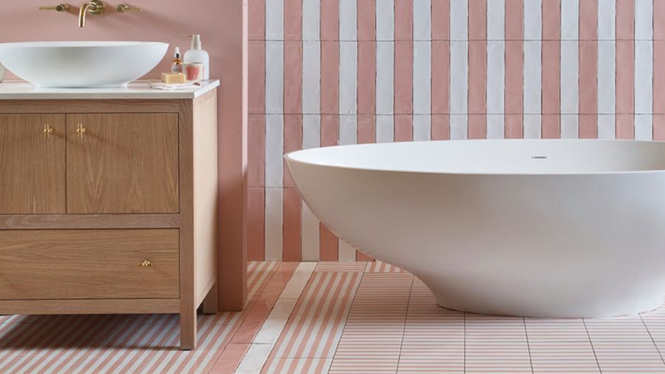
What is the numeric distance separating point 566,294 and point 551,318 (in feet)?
0.36

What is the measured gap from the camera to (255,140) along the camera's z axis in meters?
4.47

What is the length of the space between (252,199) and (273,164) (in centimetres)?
17

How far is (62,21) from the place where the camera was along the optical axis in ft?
11.9

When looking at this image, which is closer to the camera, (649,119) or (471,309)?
(471,309)

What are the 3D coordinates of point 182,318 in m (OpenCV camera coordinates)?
(-0.43, 0.38, 3.22)

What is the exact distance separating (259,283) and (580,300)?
1.26 m

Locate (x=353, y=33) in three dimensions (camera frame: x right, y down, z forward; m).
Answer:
(0.08, -0.60, 4.38)

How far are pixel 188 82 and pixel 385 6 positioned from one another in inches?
49.9

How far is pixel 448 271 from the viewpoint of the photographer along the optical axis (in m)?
3.39

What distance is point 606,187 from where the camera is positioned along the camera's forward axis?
10.2 ft

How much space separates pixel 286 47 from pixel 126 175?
1373mm

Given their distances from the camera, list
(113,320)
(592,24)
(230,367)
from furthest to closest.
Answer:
1. (592,24)
2. (113,320)
3. (230,367)

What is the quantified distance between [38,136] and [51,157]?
68 millimetres

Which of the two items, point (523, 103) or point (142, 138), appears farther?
point (523, 103)

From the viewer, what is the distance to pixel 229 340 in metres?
3.33

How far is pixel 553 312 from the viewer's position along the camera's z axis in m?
3.46

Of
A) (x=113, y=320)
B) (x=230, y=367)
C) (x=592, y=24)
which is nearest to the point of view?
(x=230, y=367)

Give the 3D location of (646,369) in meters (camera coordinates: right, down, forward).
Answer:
(0.83, 0.48, 2.93)

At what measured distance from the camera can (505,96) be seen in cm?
436

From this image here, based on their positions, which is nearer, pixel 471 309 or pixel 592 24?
pixel 471 309

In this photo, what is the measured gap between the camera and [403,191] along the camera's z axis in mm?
3208

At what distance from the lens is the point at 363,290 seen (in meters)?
3.97
